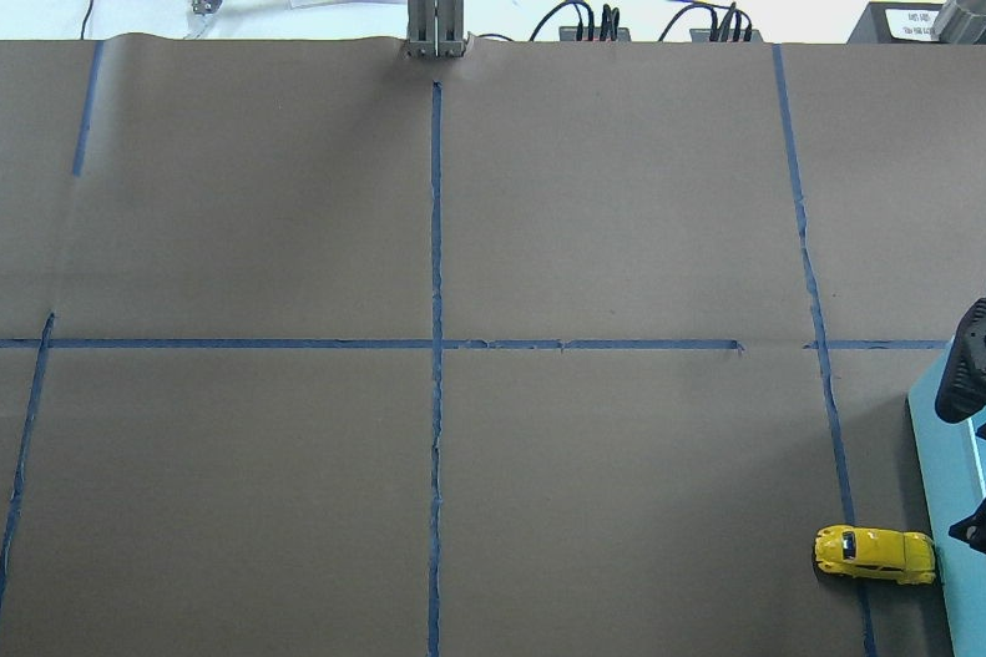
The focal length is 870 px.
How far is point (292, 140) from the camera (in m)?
0.98
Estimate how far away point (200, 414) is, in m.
0.86
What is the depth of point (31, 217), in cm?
94.4
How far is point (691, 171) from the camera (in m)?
0.98
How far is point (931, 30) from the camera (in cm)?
108.8
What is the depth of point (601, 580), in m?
0.81
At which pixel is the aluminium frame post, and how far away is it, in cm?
(434, 28), 99.0 cm
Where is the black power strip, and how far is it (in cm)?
(739, 28), 112.8 cm
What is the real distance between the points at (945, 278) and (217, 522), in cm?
79.7
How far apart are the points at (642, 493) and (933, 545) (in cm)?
26.8
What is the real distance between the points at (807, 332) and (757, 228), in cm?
13.2
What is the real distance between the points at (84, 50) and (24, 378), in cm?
42.4
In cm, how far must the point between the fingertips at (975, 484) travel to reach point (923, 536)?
12.9
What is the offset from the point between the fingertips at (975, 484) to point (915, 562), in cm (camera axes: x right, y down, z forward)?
0.8, 7.6, 10.5
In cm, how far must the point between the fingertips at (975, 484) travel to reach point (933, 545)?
13.7
